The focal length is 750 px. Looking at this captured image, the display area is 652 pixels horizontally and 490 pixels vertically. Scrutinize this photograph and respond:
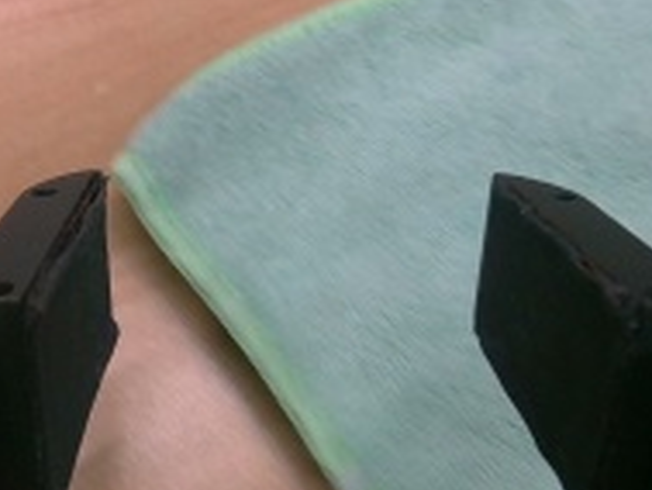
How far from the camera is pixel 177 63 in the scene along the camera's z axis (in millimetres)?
166

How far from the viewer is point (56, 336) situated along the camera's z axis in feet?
0.262

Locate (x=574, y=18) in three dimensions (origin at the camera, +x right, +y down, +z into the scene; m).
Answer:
(0.063, -0.058, 0.199)

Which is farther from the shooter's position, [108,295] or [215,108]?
[215,108]

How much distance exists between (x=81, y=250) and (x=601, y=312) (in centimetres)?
5.9

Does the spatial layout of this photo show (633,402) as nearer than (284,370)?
Yes

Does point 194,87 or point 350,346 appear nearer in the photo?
point 350,346

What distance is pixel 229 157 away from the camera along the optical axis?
157 millimetres

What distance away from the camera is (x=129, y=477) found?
121 millimetres

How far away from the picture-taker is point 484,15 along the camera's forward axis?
19.3 cm

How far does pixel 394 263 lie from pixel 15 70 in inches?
3.60

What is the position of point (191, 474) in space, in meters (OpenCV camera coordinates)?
(-0.023, 0.038, 0.124)

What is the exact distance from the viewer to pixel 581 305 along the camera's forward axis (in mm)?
79

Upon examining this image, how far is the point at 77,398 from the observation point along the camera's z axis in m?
0.088

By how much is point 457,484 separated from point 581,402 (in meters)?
0.060

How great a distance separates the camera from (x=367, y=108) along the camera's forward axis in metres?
0.170
